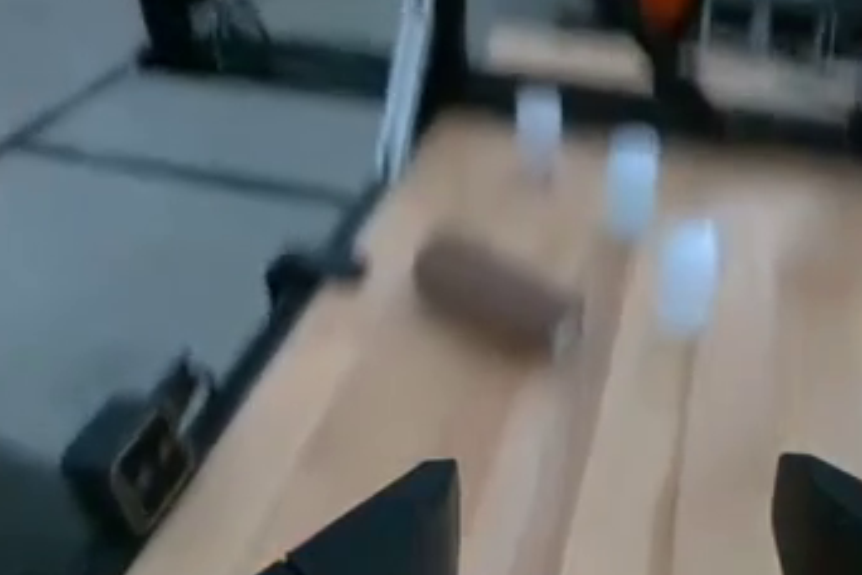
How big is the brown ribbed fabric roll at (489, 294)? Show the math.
Physical size ≈ 10.6 cm
Edge pixels: (416, 256), (570, 337)
Apparent size = √((570 − 416)² + (337 − 256)²) = 174 px
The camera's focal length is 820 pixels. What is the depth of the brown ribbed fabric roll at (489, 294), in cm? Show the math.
Depth = focal length × physical size / apparent size = 820 × 10.6 / 174 = 50.0 cm
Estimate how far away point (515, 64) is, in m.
0.718
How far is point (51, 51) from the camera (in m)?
2.623
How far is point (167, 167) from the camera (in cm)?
213.5
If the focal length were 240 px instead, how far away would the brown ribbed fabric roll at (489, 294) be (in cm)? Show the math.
Depth = focal length × physical size / apparent size = 240 × 10.6 / 174 = 14.6 cm
